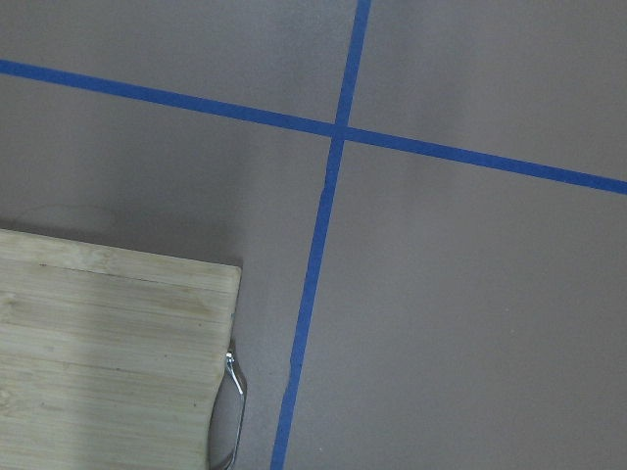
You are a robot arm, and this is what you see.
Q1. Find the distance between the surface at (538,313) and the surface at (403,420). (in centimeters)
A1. Approx. 13.8 cm

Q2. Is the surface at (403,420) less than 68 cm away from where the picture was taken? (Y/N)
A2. Y

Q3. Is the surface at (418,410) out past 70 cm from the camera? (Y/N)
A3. N

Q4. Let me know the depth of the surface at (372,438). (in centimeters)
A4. Approx. 35.8 cm

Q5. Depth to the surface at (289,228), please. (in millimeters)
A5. Approx. 351 mm

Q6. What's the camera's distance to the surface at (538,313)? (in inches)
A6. Approx. 14.3 in

